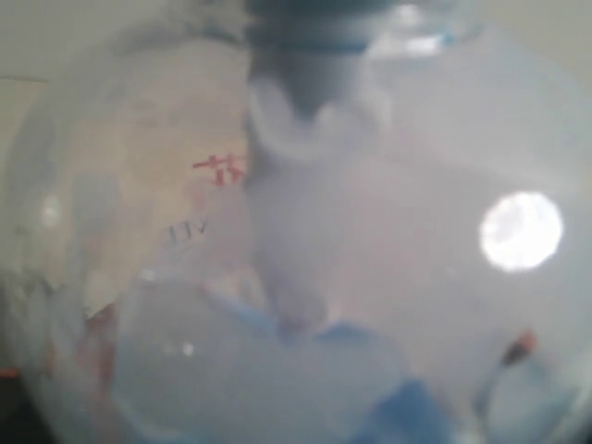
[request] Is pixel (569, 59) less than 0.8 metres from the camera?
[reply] Yes
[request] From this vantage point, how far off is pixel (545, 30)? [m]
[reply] 0.363 metres
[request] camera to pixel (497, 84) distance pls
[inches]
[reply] 15.7 inches
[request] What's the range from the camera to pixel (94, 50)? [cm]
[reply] 42.5 centimetres
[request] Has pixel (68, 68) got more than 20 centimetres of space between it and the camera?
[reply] Yes
